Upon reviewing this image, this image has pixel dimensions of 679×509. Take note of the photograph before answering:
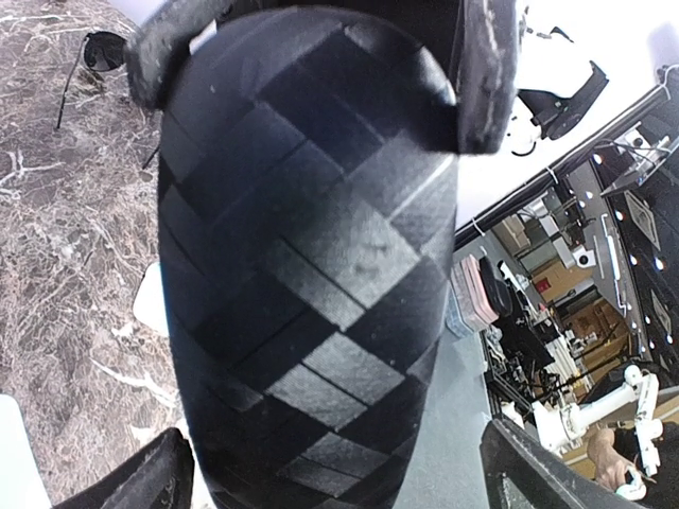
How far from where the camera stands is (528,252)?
5.706 meters

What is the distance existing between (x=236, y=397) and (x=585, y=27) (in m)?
0.768

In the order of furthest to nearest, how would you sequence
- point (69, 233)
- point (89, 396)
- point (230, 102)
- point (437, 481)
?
point (437, 481) → point (69, 233) → point (89, 396) → point (230, 102)

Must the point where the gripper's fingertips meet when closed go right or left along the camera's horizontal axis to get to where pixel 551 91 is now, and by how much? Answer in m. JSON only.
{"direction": "right", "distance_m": 0.234}

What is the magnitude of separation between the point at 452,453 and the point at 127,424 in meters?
0.466

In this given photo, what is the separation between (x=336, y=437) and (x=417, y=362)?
0.074ft

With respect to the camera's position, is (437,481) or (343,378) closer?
(343,378)

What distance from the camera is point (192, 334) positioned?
0.212 ft

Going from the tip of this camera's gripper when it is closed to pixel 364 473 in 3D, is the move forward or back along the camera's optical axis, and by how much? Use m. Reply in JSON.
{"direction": "back", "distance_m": 0.021}

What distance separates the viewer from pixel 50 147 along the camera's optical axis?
263 millimetres

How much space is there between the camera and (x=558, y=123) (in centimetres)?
36.7

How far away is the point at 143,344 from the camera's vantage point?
0.252 m

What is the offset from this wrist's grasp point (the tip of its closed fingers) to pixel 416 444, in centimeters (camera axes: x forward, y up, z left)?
(33.9, -19.7, -11.1)

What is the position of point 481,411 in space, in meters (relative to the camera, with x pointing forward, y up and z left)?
(0.636, -0.310, -0.299)

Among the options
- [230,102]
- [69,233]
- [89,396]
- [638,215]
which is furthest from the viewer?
[638,215]

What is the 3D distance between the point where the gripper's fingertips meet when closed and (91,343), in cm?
21.6

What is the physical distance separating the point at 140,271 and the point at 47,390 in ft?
0.437

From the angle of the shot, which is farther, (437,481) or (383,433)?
(437,481)

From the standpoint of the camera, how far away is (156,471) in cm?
6.9

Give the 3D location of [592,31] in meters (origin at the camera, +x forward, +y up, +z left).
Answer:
(0.461, 0.415, -0.484)

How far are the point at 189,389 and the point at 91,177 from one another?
0.310 meters

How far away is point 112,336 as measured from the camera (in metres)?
0.235

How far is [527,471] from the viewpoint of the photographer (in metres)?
0.064

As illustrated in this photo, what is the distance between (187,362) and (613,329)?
6.115m

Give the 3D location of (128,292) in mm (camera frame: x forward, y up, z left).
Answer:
(266, -30, 165)

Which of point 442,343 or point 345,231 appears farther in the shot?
point 442,343

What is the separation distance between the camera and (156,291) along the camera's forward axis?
286 mm
